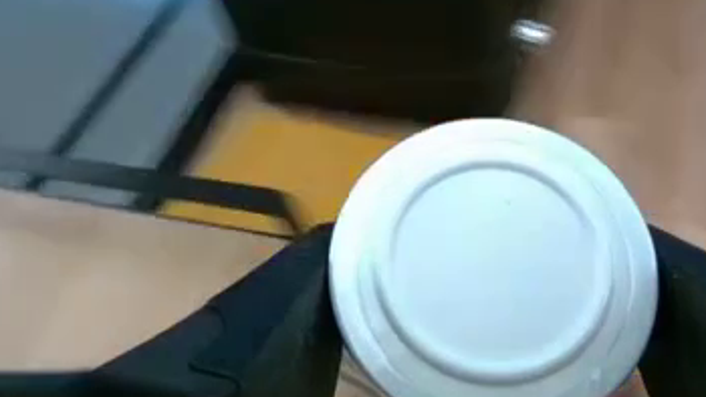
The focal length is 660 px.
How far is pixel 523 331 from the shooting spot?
87 millimetres

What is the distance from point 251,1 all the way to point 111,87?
1.624 meters

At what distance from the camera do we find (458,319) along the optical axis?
8.8 cm

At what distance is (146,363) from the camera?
0.216 feet

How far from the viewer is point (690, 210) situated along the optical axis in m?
0.392

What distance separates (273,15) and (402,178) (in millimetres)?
383

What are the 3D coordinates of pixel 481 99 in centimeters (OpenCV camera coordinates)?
(9.0, -6.9, 44.8)

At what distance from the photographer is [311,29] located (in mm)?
448

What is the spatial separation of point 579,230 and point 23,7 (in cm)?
261.9

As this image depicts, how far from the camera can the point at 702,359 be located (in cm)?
7.8

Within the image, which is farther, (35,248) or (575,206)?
(35,248)

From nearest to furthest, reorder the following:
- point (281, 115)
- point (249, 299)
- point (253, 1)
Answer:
point (249, 299) → point (253, 1) → point (281, 115)

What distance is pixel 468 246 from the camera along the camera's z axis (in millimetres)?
91

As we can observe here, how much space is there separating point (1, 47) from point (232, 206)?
7.549ft

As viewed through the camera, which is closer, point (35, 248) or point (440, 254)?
point (440, 254)

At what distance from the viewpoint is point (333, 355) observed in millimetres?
94

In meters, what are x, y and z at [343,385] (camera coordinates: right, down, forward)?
(-0.004, 0.106, 0.384)

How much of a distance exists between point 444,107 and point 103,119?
1.590 meters

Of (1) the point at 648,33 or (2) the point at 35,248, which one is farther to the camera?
(1) the point at 648,33

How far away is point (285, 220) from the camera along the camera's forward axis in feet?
0.818

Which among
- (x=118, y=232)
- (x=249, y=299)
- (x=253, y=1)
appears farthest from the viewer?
(x=253, y=1)

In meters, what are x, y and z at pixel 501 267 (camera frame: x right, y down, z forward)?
(0.021, 0.009, 0.090)

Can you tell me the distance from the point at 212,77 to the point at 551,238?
49.6 centimetres
